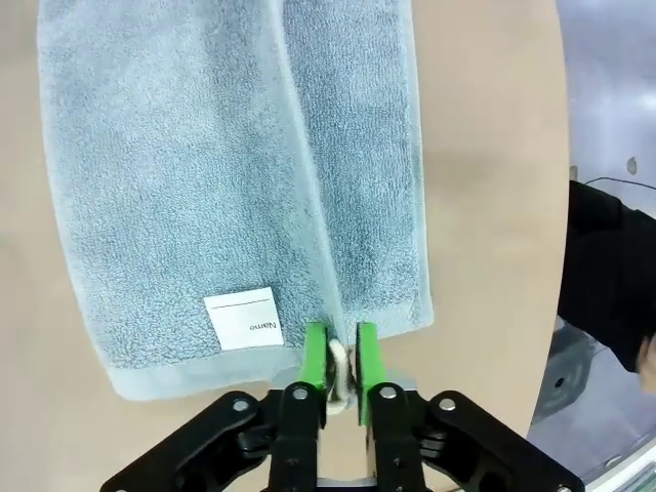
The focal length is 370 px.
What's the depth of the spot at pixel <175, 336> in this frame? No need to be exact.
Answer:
approximately 7 inches
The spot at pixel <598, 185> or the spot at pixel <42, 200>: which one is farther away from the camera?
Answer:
the spot at pixel <598, 185>
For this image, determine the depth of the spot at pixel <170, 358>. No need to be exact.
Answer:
approximately 7 inches
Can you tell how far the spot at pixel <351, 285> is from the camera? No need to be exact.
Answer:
approximately 7 inches
